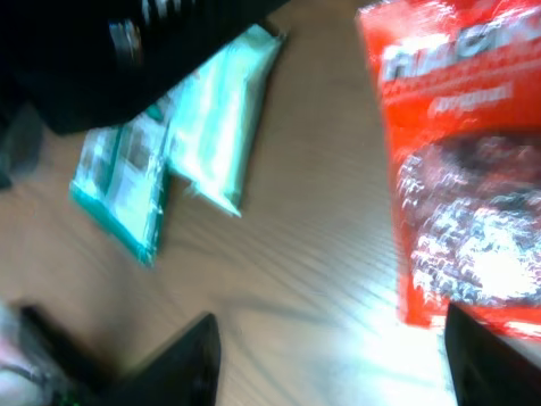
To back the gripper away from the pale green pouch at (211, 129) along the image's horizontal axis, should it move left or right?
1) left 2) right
2

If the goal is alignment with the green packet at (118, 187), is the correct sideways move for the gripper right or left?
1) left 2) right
1

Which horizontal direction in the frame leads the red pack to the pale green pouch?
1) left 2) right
1

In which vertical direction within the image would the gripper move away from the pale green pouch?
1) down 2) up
1

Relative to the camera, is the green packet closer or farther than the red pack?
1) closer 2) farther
2

